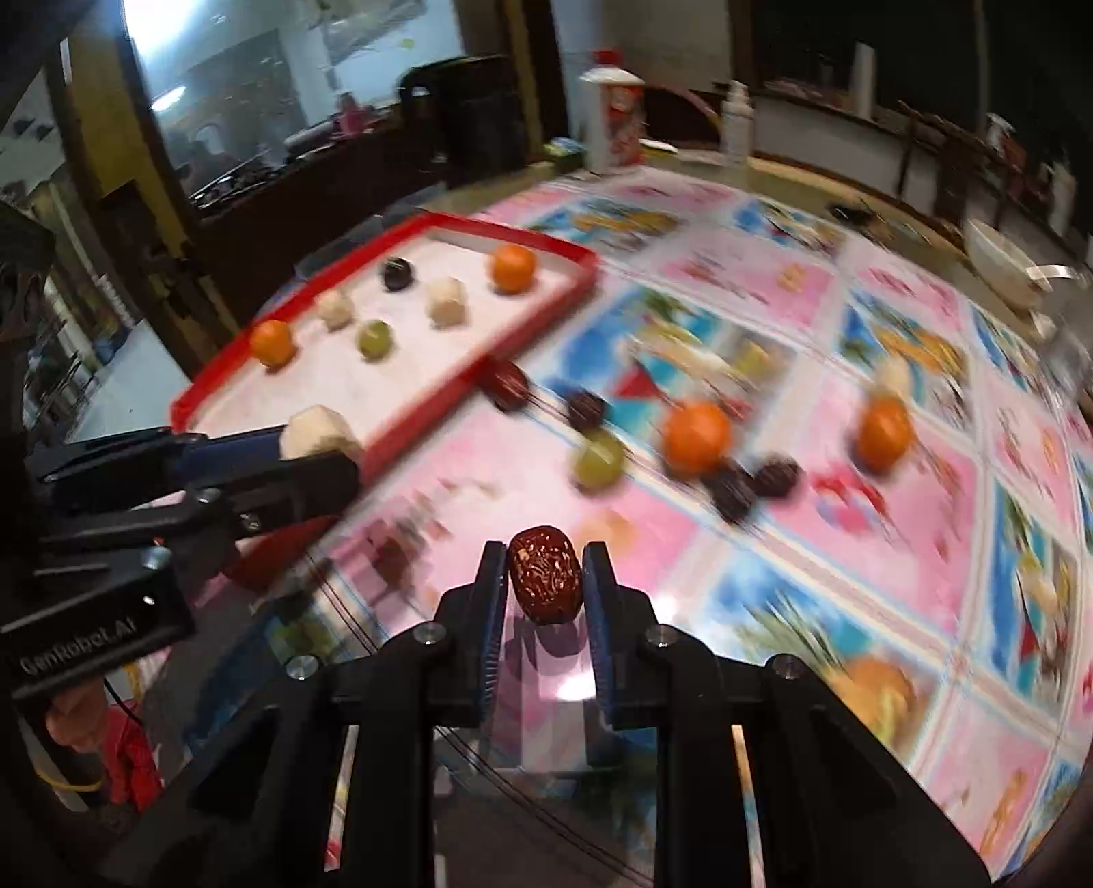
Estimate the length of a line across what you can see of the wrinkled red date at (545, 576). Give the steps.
Real span ≈ 2.8 cm
Opposite edges: (540, 526), (551, 625)
Apparent span = √((551 − 540)² + (625 − 526)²) = 100 px
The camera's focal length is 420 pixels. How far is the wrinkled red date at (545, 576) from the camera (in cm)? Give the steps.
Depth = focal length × real span / apparent span = 420 × 2.8 / 100 = 11.8 cm
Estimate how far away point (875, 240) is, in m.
0.33
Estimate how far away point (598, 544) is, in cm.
11.6
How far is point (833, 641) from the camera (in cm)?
13.0
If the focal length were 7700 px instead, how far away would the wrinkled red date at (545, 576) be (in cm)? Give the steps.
Depth = focal length × real span / apparent span = 7700 × 2.8 / 100 = 215.6 cm
